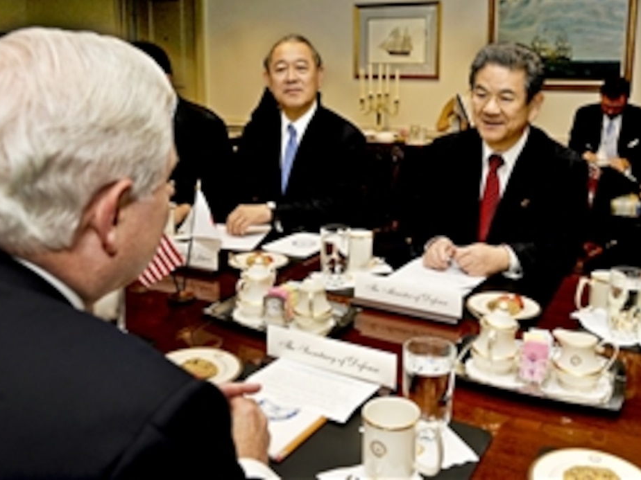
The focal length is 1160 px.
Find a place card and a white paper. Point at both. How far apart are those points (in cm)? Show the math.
Place card: at (333, 355), depth ≈ 175.7 cm
White paper: at (312, 388), depth ≈ 170.8 cm
Gap across the image ≈ 5.4 cm
Depth gap = 175.7 - 170.8 = 4.9 cm
Total distance = √(gap across the image² + depth gap²) = √(5.4² + 4.9²) = 7.3 cm
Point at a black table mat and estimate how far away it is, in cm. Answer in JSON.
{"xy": [350, 450], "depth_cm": 155.9}
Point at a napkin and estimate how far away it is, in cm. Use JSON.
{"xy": [449, 460], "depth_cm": 153.6}
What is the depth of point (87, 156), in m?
1.277
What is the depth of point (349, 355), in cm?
174.4
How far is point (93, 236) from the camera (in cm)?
133.4
